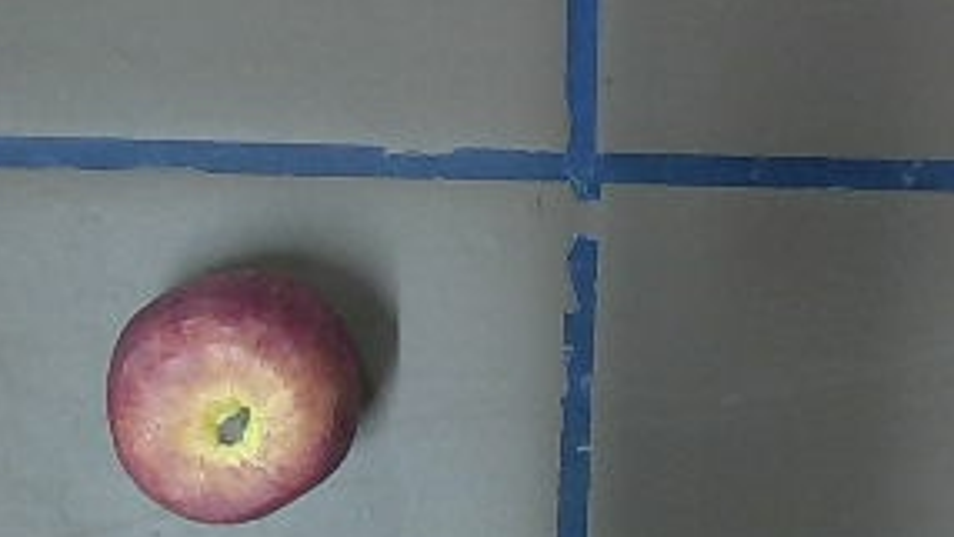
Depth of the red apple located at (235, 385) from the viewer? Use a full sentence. Relative to the camera, the red apple located at (235, 385) sits at a depth of 17.3 in.
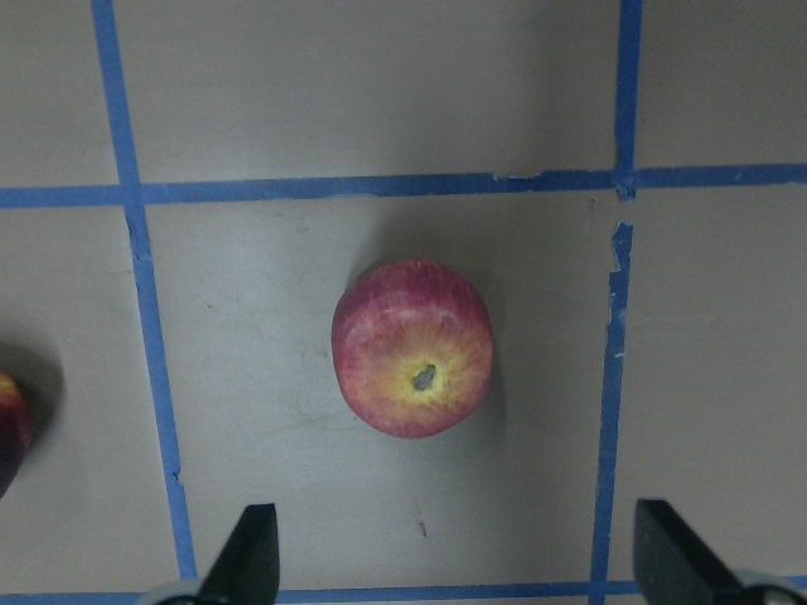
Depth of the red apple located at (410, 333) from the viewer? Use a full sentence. Relative to the camera, the red apple located at (410, 333) sits at a depth of 9.3 in.
